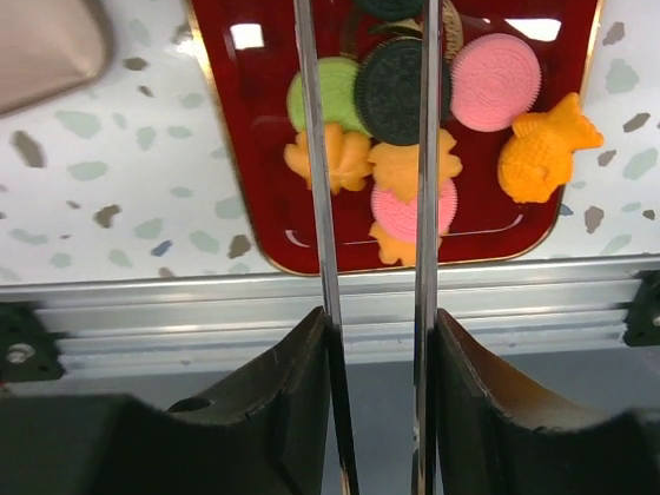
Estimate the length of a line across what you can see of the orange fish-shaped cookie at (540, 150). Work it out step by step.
Actual size ~ 5.2 cm
Opposite edges: (501, 186), (581, 114)
Apparent size = sqrt((581 - 501)**2 + (186 - 114)**2) = 108 px
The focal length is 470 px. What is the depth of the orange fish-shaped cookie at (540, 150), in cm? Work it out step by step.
Distance = focal length * actual size / apparent size = 470 * 5.2 / 108 = 22.6 cm
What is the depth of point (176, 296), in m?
0.30
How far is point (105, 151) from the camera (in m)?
0.23
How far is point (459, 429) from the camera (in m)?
0.10
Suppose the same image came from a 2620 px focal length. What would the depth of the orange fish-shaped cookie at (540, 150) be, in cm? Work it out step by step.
Distance = focal length * actual size / apparent size = 2620 * 5.2 / 108 = 126.1 cm
